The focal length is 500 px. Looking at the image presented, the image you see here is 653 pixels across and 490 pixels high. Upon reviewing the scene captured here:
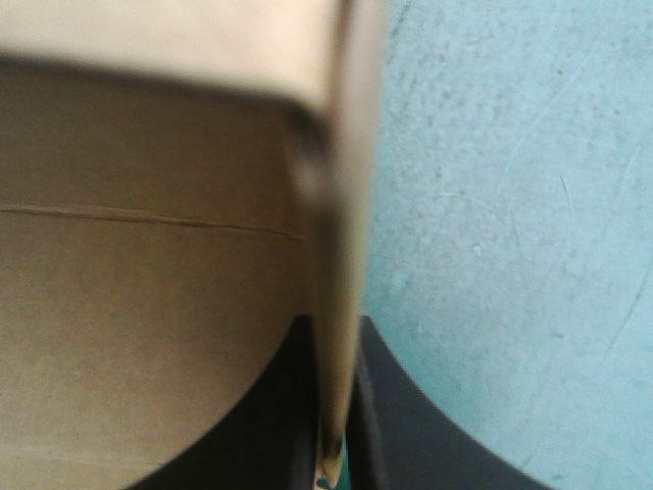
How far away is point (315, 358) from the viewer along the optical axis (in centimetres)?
9.8

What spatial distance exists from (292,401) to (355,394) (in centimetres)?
1.2

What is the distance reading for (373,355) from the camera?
0.10 m

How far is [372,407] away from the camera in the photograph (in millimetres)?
80

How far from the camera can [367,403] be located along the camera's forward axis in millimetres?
82

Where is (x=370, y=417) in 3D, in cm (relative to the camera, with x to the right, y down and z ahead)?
(0.7, 3.0, 7.8)

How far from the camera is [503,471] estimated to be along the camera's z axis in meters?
0.06

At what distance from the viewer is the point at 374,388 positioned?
86mm

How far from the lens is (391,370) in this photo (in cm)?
9.3

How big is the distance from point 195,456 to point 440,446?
1.29 inches

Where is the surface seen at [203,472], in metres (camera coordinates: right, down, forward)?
(-0.015, 0.030, 0.062)

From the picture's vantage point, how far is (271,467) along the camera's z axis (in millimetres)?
64

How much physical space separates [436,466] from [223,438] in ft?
0.10

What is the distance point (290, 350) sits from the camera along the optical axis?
0.10m

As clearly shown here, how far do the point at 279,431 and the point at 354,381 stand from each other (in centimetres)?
2.1

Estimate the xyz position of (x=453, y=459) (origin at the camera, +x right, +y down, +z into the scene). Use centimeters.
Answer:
(1.7, 3.1, 6.6)
